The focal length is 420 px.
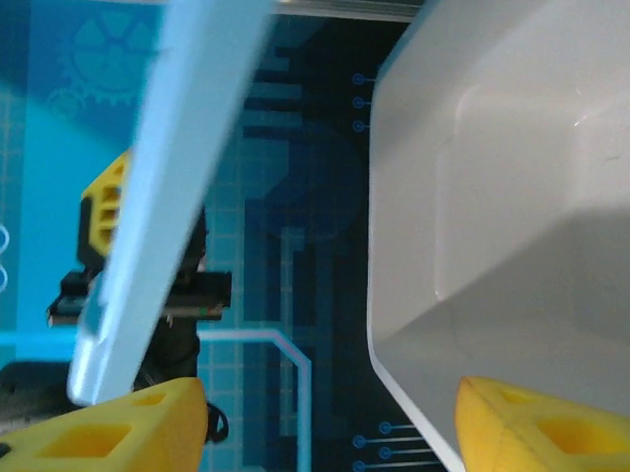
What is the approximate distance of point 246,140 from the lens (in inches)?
24.40

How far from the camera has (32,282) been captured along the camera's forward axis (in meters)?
0.567

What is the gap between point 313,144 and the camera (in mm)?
629

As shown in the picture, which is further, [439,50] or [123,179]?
[439,50]

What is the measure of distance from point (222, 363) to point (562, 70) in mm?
520

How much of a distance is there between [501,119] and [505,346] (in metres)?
0.187

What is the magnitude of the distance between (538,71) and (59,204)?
0.585 meters

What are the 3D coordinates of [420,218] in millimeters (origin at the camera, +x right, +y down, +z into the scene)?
(87, -15, 348)

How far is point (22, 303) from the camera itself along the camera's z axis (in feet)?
1.850

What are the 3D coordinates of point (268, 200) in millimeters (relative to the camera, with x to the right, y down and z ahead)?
(-68, -51, 617)

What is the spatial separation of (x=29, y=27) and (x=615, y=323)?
2.519 feet

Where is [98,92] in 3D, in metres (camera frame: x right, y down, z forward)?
(-0.303, -0.202, 0.597)

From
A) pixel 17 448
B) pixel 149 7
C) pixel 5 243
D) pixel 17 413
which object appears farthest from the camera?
pixel 149 7

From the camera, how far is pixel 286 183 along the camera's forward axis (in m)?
0.621

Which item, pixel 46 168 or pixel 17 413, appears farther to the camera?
pixel 46 168

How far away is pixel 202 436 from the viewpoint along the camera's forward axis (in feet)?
0.299

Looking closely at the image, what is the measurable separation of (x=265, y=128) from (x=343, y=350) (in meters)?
0.344

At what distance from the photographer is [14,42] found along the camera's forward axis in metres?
0.588

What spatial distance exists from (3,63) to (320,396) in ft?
2.095

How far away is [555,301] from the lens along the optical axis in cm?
36.2

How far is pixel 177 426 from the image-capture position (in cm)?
7.7

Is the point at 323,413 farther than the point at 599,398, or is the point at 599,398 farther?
the point at 323,413

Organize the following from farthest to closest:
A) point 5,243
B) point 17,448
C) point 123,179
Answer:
1. point 5,243
2. point 123,179
3. point 17,448
